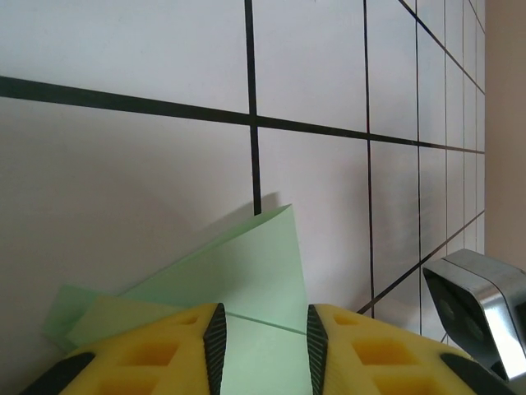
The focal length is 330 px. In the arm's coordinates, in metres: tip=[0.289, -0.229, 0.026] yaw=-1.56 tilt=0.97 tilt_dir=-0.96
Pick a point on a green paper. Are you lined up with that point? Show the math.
Green paper: at (247, 271)
Spot straight below the gripper: (223, 305)
Offset right in the picture ≈ 0.011 m
Offset up in the picture ≈ 0.010 m
Picture right, in the arm's axes = (cos(yaw), sin(yaw)) = (cos(-1.56), sin(-1.56)) = (0.011, -1.000)
Picture up, in the arm's axes = (-sin(yaw), cos(yaw)) = (1.000, 0.011)
Move = offset right * picture right + offset up * picture up = 0.011 * (0.011, -1.000) + 0.010 * (1.000, 0.011) = (0.010, -0.011) m
New position = tip + move = (0.289, -0.229) + (0.010, -0.011) = (0.299, -0.240) m
Distance to move = sqrt(0.010^2 + (-0.011)^2) = 0.015 m
Lined up (within 0.02 m)? 0.015 < 0.02, so yes
